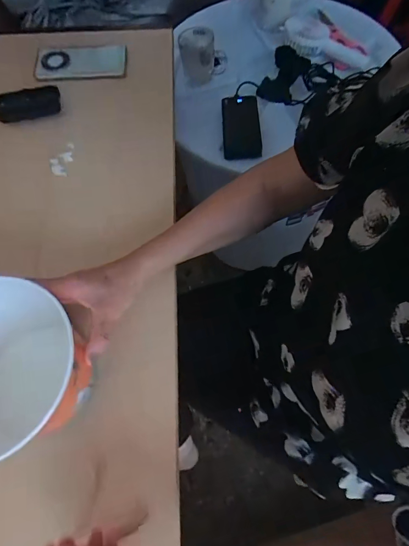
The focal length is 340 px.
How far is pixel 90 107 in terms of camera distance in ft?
2.064

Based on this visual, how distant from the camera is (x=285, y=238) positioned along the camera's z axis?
0.697 meters

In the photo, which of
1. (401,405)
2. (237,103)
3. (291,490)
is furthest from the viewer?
(291,490)

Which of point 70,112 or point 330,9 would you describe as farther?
point 330,9

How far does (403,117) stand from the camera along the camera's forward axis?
0.840 feet

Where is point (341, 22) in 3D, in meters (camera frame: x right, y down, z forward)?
(0.329, -0.599, 0.814)

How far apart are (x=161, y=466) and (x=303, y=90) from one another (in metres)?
0.760

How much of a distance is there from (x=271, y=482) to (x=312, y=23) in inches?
47.43

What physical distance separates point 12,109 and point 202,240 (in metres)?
0.424

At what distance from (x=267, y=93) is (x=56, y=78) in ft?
1.435

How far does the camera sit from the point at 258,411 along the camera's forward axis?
499mm

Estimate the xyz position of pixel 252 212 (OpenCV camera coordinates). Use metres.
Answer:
(0.063, -0.079, 0.446)

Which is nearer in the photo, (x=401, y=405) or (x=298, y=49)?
(x=401, y=405)

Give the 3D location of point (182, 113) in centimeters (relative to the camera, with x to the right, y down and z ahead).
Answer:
(-4.8, -34.0, 72.6)

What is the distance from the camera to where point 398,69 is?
0.864 feet

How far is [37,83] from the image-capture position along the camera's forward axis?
24.37 inches

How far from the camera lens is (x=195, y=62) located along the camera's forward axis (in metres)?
0.749

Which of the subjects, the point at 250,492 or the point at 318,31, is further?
the point at 250,492

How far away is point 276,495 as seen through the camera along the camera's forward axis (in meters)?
0.948

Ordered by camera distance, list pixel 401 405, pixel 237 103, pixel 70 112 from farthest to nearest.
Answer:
pixel 237 103 → pixel 70 112 → pixel 401 405

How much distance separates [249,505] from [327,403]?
83.2cm

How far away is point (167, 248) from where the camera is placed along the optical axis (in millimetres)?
428

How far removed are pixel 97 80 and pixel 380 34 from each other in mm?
681
